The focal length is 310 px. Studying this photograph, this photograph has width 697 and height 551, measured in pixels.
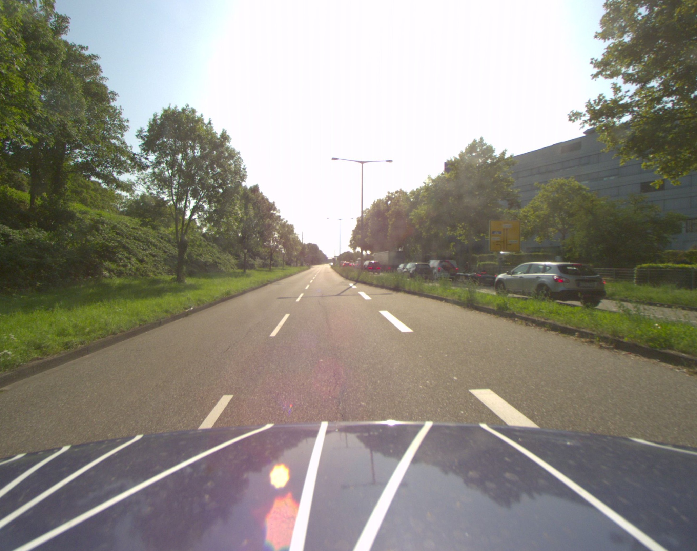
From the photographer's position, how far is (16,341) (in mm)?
5091

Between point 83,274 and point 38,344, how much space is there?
11.6m

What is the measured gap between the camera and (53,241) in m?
12.7

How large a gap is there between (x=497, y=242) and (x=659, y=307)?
14.6 metres

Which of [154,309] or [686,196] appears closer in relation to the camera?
[154,309]

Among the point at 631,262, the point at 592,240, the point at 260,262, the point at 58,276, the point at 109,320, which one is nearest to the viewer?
the point at 109,320

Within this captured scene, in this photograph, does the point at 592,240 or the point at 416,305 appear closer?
the point at 416,305

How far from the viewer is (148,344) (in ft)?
21.1

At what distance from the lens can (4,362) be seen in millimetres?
4194

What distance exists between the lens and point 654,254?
33.9m

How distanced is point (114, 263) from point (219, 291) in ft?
20.9

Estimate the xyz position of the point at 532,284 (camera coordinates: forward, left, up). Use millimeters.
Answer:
(11903, -6651, -324)

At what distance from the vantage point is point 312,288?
19417 millimetres

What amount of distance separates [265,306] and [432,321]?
6370 mm

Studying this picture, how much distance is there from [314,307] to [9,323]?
825 centimetres

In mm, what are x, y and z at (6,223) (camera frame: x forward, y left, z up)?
(14307, 17510, 2658)

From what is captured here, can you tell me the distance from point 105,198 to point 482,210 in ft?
214

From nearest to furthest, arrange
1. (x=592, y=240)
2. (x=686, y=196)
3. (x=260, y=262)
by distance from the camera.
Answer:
(x=592, y=240)
(x=260, y=262)
(x=686, y=196)

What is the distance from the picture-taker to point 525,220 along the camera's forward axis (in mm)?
30382

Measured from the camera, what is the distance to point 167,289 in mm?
14219

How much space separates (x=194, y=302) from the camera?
1056 cm

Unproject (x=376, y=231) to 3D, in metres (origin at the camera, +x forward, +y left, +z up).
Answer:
(62.18, -5.16, 8.96)

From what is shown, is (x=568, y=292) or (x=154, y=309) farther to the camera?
(x=568, y=292)
